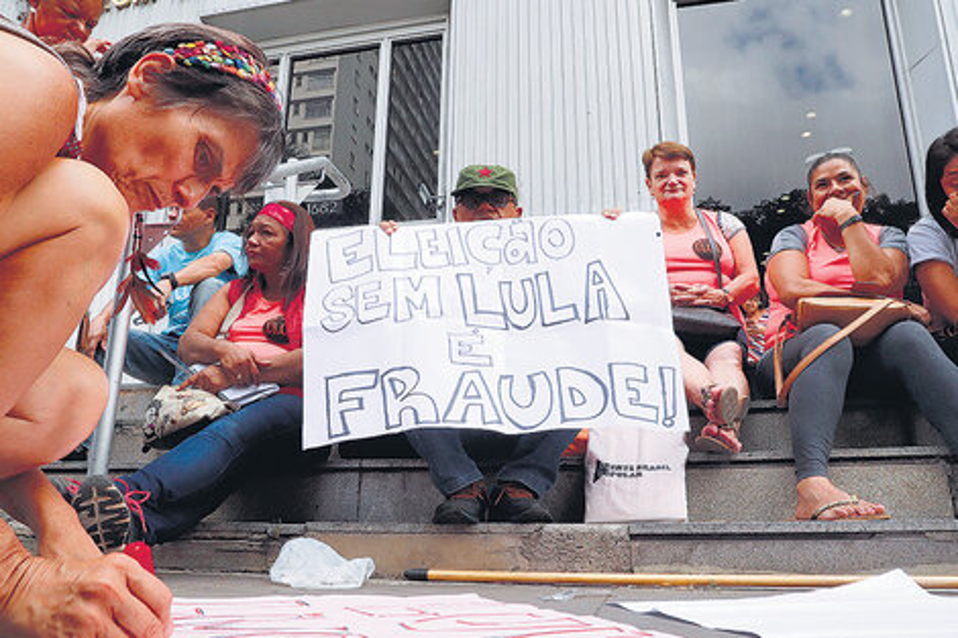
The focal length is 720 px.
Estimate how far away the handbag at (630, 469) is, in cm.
223.0
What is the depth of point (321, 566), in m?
2.020
